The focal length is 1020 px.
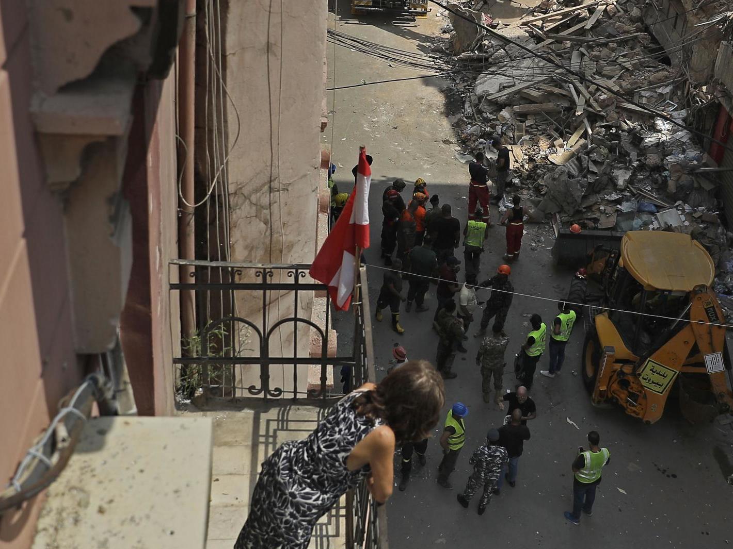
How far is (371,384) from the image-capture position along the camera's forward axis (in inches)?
192

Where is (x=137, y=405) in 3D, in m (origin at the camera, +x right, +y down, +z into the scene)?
(-1.20, 0.69, 5.35)

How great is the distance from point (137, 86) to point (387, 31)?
22997 mm

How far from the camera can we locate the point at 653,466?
43.1 feet

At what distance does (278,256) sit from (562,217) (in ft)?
30.1

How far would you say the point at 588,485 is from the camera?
1168 centimetres

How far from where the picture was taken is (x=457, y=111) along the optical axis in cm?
2222

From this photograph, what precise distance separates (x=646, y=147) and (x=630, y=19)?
5414 mm

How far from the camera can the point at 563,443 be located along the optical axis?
1335 cm

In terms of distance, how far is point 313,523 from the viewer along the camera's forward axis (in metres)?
4.77

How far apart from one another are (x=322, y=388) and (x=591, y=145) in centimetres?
1380

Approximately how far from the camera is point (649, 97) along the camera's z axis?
2063 centimetres

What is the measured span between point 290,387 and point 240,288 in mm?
4270

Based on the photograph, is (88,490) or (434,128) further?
(434,128)

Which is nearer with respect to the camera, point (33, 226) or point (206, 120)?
point (33, 226)

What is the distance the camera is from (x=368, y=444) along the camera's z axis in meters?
4.47

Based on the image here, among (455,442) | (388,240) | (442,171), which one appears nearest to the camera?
(455,442)

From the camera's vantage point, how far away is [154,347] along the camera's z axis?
530cm

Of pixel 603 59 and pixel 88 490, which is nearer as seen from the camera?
pixel 88 490

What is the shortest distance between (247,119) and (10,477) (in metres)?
6.72

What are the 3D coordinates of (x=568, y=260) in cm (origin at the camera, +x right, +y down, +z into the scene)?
(327, -24, 1656)

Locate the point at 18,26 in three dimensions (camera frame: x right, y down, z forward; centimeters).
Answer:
(-93, -67, 268)

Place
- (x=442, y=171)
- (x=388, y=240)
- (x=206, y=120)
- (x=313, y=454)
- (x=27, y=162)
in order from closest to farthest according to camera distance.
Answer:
(x=27, y=162) → (x=313, y=454) → (x=206, y=120) → (x=388, y=240) → (x=442, y=171)
